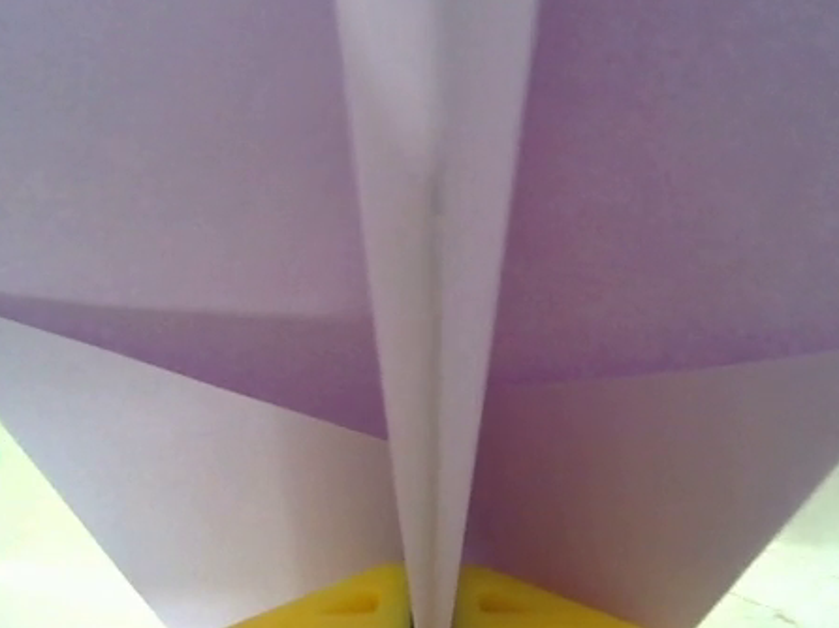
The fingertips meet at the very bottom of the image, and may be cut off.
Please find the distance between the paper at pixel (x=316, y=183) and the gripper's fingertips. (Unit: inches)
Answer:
2.1 inches
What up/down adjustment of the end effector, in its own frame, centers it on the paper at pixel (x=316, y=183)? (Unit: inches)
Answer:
2.0 inches up
